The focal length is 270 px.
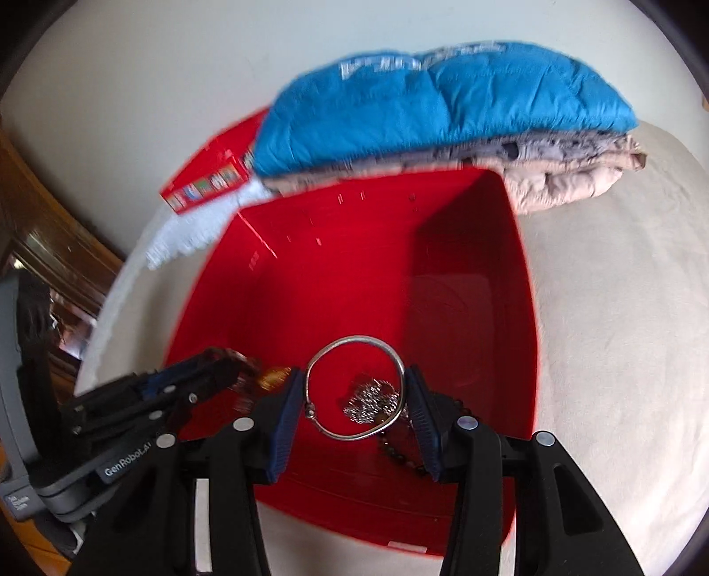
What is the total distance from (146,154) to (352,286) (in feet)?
2.83

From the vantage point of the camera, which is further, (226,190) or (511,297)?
(226,190)

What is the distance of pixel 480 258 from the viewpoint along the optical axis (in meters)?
0.20

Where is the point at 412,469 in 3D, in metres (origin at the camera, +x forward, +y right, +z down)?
(0.146, 0.037, 0.105)

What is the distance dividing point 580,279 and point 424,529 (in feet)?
0.68

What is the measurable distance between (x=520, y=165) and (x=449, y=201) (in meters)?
0.10

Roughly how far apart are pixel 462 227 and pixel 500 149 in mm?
96

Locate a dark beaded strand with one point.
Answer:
[397,455]

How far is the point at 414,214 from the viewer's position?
22.2 centimetres

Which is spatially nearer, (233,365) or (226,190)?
(233,365)

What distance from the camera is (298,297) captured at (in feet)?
0.82

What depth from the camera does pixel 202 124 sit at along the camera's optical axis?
50.0cm

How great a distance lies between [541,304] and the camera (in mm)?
166

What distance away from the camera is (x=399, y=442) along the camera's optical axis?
0.16 meters

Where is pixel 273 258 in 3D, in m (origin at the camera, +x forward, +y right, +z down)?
(0.295, -0.091, -0.049)

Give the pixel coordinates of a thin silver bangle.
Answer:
[354,340]

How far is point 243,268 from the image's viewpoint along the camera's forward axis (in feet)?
0.87

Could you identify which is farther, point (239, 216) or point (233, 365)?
point (239, 216)

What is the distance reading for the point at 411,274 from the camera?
0.22 metres
